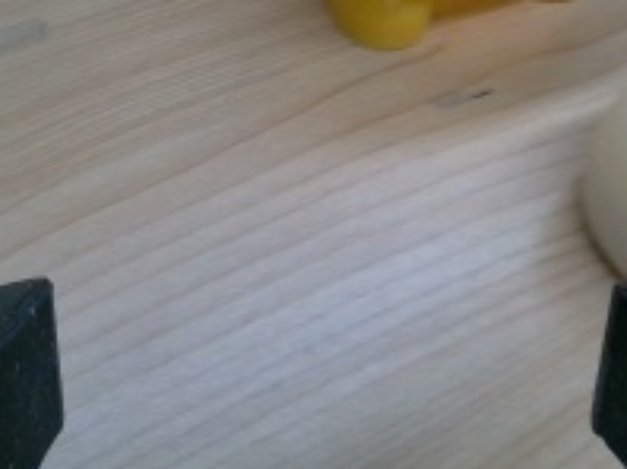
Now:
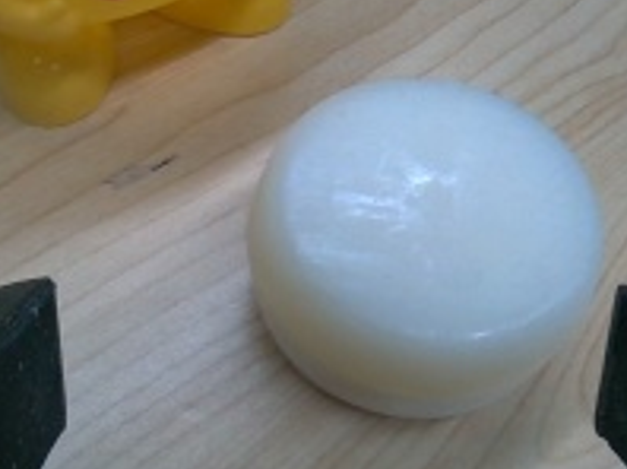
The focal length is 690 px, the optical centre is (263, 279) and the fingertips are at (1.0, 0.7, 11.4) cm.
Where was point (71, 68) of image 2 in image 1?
[410, 0]
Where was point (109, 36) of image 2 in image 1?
out of view
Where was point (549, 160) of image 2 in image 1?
out of view
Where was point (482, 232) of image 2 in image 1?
out of view
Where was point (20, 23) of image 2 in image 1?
out of view
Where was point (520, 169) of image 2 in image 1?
out of view
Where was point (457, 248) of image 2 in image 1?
out of view
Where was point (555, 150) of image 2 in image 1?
out of view
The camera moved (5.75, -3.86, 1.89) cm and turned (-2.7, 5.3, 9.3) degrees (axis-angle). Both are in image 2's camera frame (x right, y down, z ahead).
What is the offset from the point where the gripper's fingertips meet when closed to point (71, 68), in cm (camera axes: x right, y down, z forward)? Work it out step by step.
Match in image 1: (410, 0)
Lens distortion: small
Corrected for the turn = (410, 0) rotated by (2.7, -5.3, -9.3) degrees = (297, -50)
Parallax in x = 297 − 71 = 226 px
Pixels from centre = 297 − 263 = 34 px
Depth = (focal length × move right − pixels from centre × move ahead) ÷ parallax = (690 × 5.75 − 34 × 1.89) ÷ 226 = (3967.5 − 64.26) ÷ 226 = 3903.24 ÷ 226 = 17.3 cm
Right of the camera = (x − centre x) × depth ÷ focal length = (71 − 263) × 17.3 ÷ 690 = -4.8 cm
Down from the camera = (y − centre y) × depth ÷ focal length = (68 − 279) × 17.3 ÷ 690 = -5.3 cm
Offset = (right, down, depth) − fingertips = (-4.8, -5.3, 17.3) − (1.0, 0.7, 11.4) = (-5.8, -6.0, 5.9) cm
Would the fingertips close on that exact spot? no
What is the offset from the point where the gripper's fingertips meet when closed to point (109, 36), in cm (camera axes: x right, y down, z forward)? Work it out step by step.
Match in image 1: out of view, so can't triangulate
Estimated depth ≈ 17.9 cm
Right of the camera = (x − centre x) × depth ÷ focal length = (109 − 263) × 17.9 ÷ 690 = -4.0 cm
Down from the camera = (y − centre y) × depth ÷ focal length = (36 − 279) × 17.9 ÷ 690 = -6.3 cm
Offset = (right, down, depth) − fingertips = (-4.0, -6.3, 17.9) − (1.0, 0.7, 11.4) = (-5.0, -7.0, 6.5) cm
Would the fingertips close on that exact spot? no
